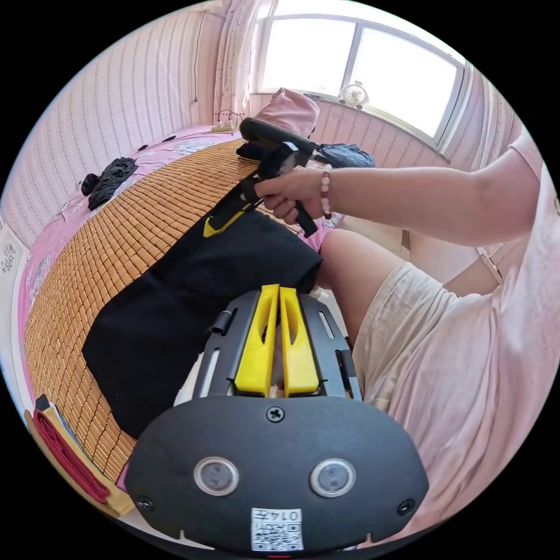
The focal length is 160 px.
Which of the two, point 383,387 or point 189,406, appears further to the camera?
point 383,387

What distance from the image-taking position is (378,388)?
18.8 centimetres

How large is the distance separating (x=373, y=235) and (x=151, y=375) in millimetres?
1557

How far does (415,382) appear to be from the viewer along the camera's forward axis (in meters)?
0.142

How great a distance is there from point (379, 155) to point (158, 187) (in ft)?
5.537

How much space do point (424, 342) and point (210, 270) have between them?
0.361 m

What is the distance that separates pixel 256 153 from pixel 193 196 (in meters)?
0.325

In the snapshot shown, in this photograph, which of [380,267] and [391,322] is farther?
[380,267]

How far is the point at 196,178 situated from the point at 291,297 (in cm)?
66.5

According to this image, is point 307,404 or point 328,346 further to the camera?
point 328,346

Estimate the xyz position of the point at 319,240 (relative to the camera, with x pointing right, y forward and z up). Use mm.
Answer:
(100, 429, 119)

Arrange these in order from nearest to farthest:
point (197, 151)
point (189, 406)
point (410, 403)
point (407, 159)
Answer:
point (189, 406)
point (410, 403)
point (197, 151)
point (407, 159)

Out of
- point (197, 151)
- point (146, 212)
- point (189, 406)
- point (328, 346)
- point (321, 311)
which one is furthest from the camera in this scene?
point (197, 151)

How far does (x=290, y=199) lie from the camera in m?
0.214

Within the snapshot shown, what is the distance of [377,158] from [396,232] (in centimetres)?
74.0

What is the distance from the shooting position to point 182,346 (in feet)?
0.717

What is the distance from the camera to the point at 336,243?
377 mm

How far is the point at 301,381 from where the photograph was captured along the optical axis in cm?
6.1

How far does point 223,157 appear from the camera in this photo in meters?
0.617

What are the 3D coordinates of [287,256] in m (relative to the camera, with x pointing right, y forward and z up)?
(0.009, 0.317, 0.054)

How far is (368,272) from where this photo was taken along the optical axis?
280mm

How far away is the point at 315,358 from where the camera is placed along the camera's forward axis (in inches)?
2.77

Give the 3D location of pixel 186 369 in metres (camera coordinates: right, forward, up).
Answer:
(-0.145, 0.203, -0.127)
